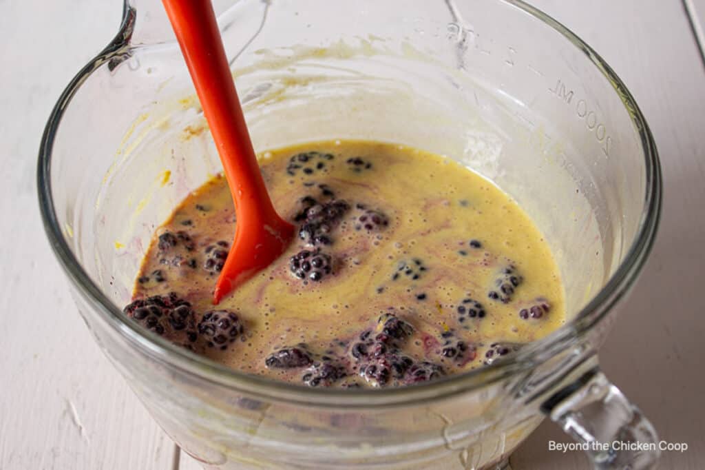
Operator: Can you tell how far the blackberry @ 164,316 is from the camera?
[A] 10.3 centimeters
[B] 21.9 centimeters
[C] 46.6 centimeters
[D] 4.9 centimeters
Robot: C
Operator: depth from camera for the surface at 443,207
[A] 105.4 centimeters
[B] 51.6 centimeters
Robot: B
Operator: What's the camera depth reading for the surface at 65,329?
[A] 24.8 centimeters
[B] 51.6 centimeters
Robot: B
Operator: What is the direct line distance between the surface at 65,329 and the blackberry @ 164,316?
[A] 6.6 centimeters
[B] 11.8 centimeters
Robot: A
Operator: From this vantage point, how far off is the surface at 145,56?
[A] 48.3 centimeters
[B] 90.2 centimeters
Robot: A
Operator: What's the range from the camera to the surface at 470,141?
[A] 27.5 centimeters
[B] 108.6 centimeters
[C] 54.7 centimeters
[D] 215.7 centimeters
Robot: C
